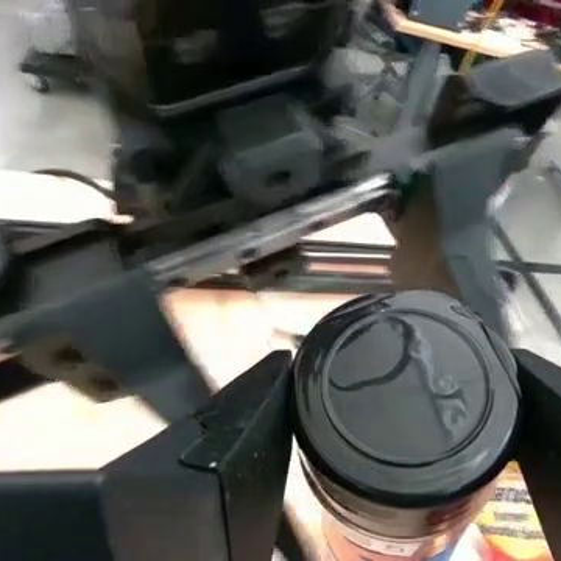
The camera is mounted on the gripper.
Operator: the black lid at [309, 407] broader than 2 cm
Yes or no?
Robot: Yes.
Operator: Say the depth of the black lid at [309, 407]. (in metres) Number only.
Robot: 0.088
